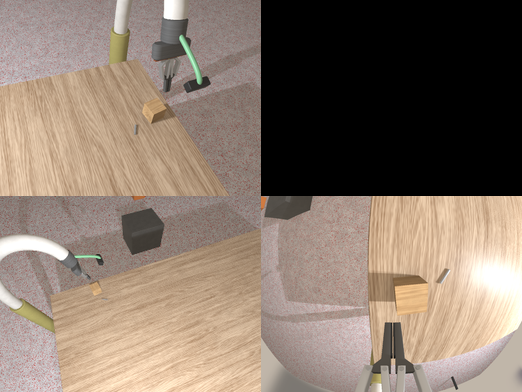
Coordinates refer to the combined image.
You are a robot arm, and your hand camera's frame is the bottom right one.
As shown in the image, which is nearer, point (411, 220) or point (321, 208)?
point (411, 220)

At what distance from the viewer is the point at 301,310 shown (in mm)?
1021

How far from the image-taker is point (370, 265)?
7.70 inches

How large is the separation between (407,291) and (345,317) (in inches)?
42.59

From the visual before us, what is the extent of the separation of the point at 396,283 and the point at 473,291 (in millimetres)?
217

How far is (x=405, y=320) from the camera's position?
24.8cm

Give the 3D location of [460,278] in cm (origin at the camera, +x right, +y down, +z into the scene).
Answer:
(16.2, -3.5, 21.3)

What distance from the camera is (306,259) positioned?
2.633ft

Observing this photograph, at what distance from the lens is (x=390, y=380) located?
5.720ft

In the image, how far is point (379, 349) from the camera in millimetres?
288

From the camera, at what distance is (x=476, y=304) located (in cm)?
24.5

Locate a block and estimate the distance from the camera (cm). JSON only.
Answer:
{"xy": [410, 294], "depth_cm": 16.5}

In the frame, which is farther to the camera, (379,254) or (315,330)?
(315,330)

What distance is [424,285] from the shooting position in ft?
0.52

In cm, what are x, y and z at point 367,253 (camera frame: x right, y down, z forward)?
(-20.4, -33.7, 83.9)

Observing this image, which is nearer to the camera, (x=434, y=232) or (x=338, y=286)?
(x=434, y=232)

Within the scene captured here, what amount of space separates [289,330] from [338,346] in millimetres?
1008

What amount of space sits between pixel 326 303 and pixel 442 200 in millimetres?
1214
